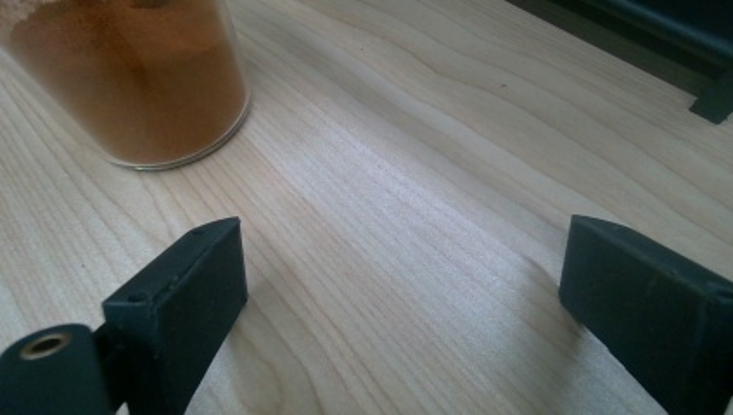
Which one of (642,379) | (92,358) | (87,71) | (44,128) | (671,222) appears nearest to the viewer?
(92,358)

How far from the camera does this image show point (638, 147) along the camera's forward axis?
13.7cm

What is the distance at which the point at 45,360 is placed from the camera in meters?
0.05

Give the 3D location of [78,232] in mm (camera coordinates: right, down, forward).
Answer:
(-94, 8, 123)

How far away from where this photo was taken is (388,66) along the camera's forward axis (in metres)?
0.16

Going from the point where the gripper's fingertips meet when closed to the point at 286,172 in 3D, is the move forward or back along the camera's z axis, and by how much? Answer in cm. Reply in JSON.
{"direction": "forward", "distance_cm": 2.2}

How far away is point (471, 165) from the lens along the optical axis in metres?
0.14

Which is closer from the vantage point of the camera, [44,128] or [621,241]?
[621,241]

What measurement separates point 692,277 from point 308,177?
0.346 ft

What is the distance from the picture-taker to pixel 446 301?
0.366 feet

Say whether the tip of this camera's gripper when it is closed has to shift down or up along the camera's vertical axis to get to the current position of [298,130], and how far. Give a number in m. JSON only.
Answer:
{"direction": "up", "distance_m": 0.038}

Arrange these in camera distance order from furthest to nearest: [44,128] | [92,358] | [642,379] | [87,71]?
[44,128]
[87,71]
[642,379]
[92,358]

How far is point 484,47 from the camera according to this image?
16.4 cm

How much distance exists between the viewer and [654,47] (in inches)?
5.99

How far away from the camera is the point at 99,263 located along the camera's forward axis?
118 mm

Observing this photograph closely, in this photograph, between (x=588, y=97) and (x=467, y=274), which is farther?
(x=588, y=97)

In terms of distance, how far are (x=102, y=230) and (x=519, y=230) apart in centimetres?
13.7

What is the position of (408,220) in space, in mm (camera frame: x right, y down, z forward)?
(15, 4, 125)

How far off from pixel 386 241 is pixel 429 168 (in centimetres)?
3.2

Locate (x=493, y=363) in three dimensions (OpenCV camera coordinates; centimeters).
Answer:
(3.6, 4.3, 10.3)

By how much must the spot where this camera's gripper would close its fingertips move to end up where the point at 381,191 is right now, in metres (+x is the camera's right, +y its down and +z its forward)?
(-0.003, -0.015, 0.018)

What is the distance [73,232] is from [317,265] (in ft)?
0.27

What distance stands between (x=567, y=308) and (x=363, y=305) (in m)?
0.06

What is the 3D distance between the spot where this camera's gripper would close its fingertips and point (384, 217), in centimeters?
1.4

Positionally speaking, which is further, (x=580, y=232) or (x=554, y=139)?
(x=554, y=139)

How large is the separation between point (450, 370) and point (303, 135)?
0.09 meters

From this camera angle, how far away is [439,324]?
10.8 cm
